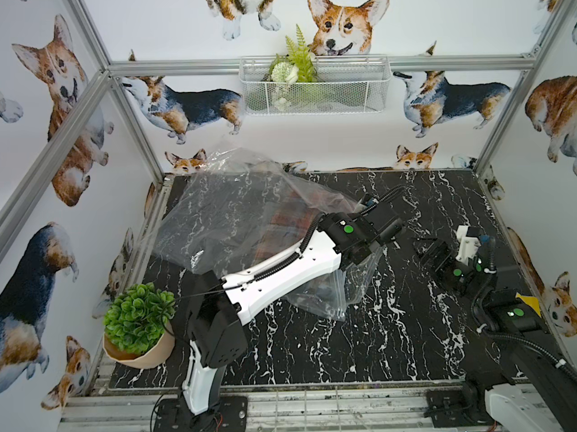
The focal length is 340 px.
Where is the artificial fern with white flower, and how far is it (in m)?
(290, 76), 0.828 m
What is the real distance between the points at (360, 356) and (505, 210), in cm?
73.1
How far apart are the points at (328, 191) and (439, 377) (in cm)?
57.4
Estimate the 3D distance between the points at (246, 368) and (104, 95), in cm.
79.5
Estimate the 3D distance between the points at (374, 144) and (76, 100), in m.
0.89
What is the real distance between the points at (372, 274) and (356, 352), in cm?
22.1
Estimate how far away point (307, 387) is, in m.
0.80
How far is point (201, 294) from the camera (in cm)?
47.9
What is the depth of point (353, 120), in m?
1.12
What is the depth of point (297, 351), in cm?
84.5
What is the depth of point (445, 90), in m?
1.04
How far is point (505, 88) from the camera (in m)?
1.04
